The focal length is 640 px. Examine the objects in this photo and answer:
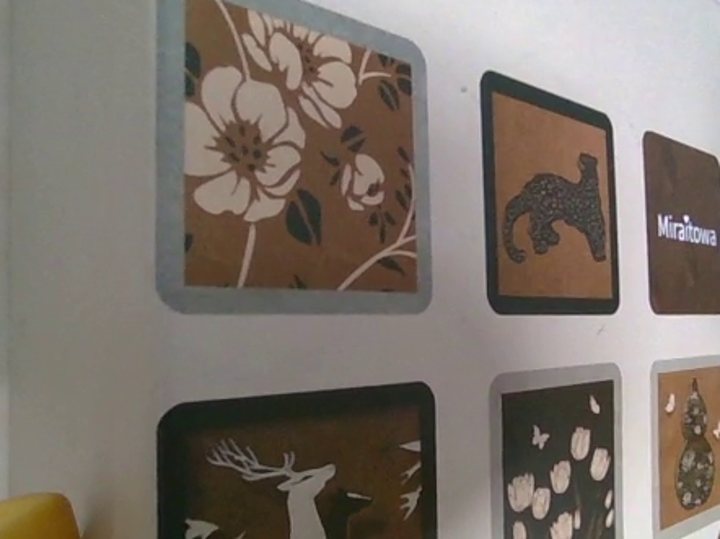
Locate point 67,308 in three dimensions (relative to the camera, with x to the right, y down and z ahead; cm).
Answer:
(-4.2, 0.6, 9.5)

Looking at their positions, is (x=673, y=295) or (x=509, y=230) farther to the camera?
(x=673, y=295)

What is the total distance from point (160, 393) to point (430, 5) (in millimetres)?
67

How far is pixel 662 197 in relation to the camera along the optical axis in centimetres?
13.5

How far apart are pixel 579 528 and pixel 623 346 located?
0.117ft

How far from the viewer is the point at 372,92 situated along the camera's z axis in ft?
0.286

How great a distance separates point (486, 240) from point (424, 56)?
0.029 meters

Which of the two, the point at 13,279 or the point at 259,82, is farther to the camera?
the point at 13,279

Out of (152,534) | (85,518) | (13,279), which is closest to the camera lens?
(152,534)

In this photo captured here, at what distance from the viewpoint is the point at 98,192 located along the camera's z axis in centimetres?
8.4

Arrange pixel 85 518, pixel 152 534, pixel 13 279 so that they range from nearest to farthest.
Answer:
pixel 152 534
pixel 85 518
pixel 13 279

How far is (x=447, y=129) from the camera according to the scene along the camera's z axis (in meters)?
0.096

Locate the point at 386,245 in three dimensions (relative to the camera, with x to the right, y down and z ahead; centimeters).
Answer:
(0.4, -0.3, 8.6)

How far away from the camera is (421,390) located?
0.088 metres

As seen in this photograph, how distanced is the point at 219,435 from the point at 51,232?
5.3 centimetres

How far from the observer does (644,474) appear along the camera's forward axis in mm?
123

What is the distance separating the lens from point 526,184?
0.351 ft

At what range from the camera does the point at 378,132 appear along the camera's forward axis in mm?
87

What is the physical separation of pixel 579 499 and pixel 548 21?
86 mm

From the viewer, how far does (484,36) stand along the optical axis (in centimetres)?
10.3

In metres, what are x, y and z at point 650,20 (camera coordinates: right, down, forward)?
(0.063, -0.054, 0.138)

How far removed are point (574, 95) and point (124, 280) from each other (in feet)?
0.283

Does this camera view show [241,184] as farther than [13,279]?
No
